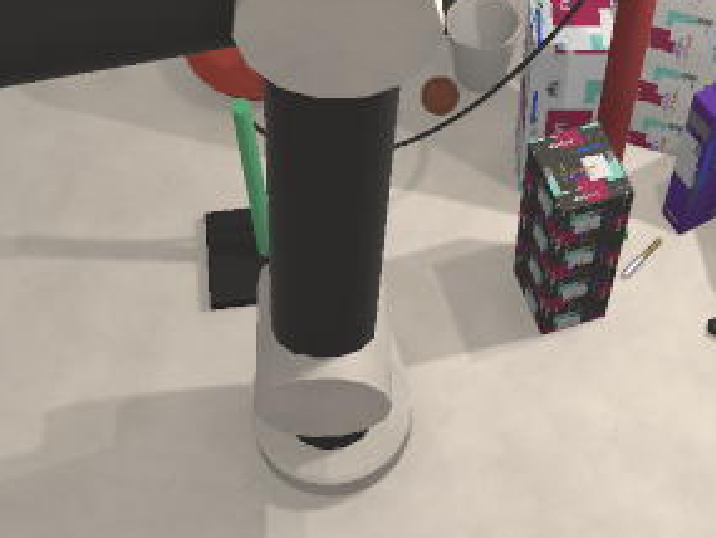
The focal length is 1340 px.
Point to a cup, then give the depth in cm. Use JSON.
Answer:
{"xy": [481, 28], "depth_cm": 136.9}

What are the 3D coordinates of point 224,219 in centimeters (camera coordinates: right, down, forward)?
(-12.6, -4.7, 128.5)

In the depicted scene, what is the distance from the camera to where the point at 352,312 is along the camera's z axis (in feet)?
3.107

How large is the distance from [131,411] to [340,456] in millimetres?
199

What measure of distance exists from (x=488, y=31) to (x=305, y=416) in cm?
51.8

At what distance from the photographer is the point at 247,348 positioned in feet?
4.034

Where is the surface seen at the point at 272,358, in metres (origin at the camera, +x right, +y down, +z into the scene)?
(-0.063, 0.066, 1.012)

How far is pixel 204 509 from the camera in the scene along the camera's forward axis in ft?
3.780

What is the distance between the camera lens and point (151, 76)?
1.398 m

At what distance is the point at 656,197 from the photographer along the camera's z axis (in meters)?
1.297

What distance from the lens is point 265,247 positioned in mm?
1248

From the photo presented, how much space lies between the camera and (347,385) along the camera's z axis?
0.996 metres

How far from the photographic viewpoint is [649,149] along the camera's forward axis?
4.349 ft
